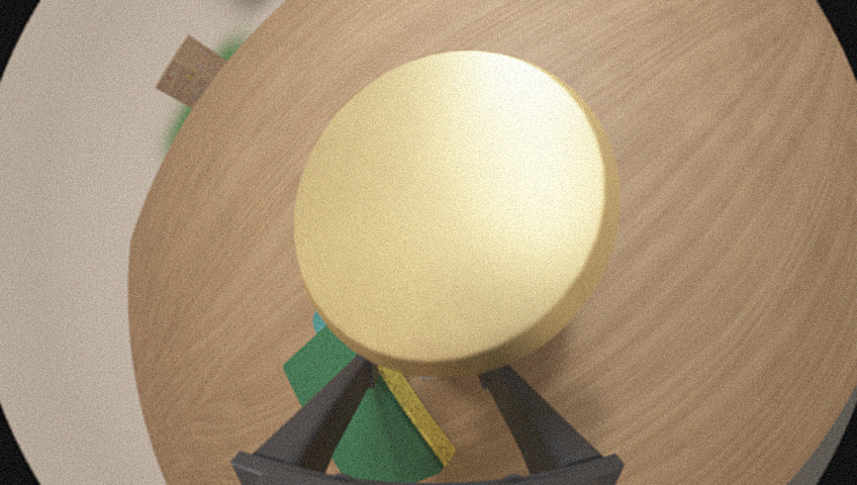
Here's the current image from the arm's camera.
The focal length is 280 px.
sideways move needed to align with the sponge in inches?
1.0 in to the left
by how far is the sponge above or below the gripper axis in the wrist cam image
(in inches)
1.4 in down
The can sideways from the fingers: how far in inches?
0.2 in to the right
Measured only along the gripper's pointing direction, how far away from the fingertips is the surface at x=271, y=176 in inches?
4.7 in
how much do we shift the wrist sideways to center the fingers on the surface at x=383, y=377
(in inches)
1.0 in to the left
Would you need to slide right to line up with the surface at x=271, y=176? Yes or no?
No
